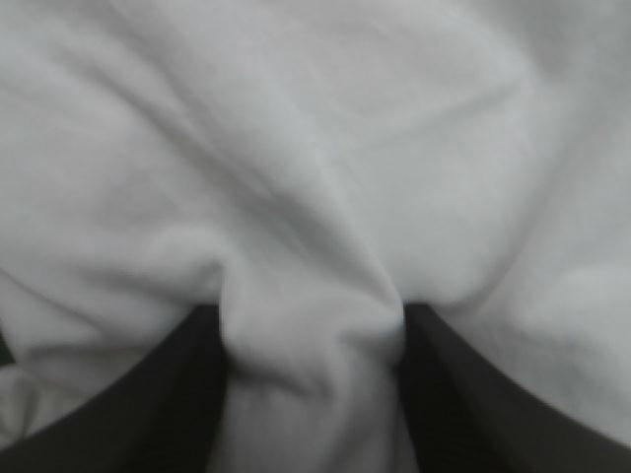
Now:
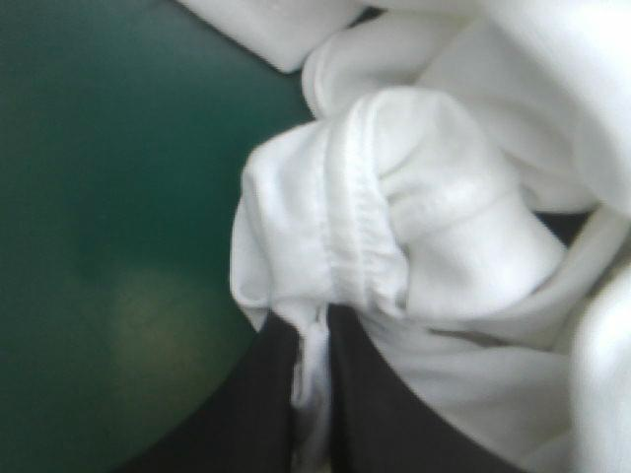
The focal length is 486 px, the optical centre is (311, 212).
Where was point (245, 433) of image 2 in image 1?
on the gripper
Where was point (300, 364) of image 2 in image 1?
moved
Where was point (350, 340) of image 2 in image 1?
on the gripper
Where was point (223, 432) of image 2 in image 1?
on the gripper
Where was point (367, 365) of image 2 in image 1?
on the gripper
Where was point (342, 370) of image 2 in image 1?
on the gripper
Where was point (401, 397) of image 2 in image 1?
on the gripper
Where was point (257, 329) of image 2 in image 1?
on the gripper
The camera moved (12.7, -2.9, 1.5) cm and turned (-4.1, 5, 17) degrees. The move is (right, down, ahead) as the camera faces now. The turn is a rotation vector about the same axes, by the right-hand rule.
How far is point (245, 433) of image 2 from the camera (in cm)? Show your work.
Match in image 1: it moves with the camera, so can't triangulate
Depth by eye ≈ 6.7 cm
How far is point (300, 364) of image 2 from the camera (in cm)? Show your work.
Match in image 1: it moved, so can't triangulate
Depth by eye ≈ 9.2 cm
